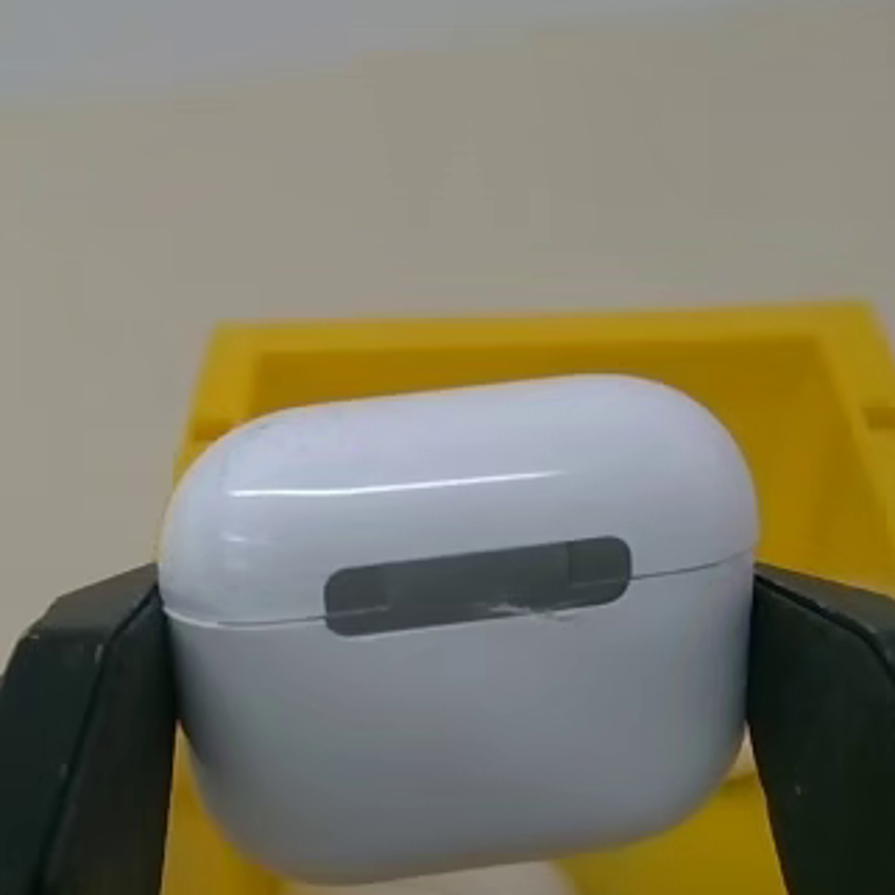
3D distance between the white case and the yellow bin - 11cm
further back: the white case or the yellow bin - the yellow bin
